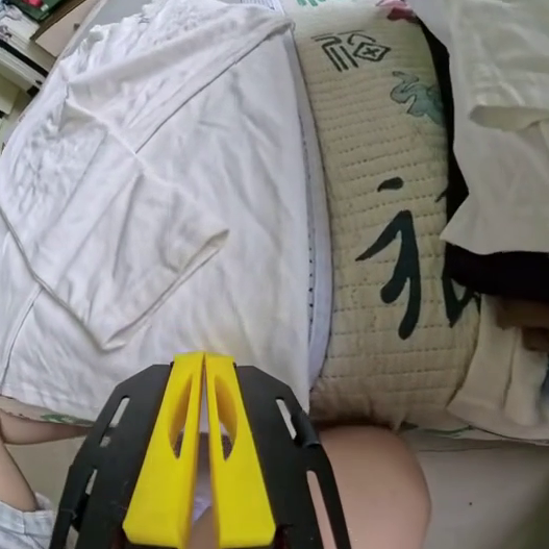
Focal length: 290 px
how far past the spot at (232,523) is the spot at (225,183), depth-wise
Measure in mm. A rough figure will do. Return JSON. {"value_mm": 185}
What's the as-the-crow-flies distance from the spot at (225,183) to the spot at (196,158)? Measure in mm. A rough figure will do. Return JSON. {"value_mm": 46}
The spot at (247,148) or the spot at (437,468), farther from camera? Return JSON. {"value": "spot at (437,468)"}
